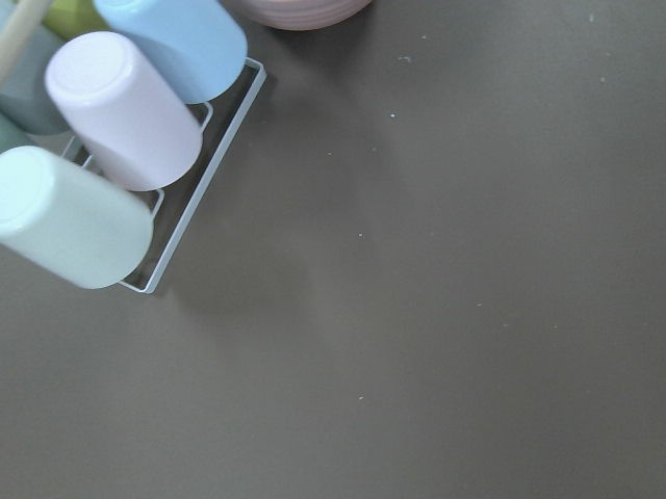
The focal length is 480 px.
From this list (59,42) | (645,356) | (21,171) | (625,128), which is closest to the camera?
(21,171)

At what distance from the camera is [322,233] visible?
408 millimetres

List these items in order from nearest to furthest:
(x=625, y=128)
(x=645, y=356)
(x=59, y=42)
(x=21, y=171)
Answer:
(x=21, y=171)
(x=59, y=42)
(x=645, y=356)
(x=625, y=128)

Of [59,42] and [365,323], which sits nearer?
[59,42]

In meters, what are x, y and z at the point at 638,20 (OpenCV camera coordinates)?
(0.264, -0.201, 0.416)

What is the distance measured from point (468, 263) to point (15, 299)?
0.390 meters

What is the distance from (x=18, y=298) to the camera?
42.0 cm

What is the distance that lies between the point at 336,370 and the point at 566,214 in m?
0.226

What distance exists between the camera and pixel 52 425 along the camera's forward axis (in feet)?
1.313

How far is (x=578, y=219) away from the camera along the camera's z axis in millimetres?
393

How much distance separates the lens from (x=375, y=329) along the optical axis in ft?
1.285

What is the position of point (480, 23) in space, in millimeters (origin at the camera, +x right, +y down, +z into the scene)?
(130, -203, 427)

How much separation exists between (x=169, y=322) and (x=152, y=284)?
3.6cm

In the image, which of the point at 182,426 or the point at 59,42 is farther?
the point at 182,426

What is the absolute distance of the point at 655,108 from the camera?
40.3cm

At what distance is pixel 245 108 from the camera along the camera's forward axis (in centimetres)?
42.8

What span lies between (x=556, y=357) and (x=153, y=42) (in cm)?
36.3

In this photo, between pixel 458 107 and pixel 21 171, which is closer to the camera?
pixel 21 171

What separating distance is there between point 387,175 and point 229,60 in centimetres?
15.6

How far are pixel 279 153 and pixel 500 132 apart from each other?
18.9cm

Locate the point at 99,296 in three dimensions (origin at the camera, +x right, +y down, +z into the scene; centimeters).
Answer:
(-20.1, 3.8, 41.5)

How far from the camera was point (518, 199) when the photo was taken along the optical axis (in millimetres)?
399

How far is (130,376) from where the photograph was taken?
15.81 inches
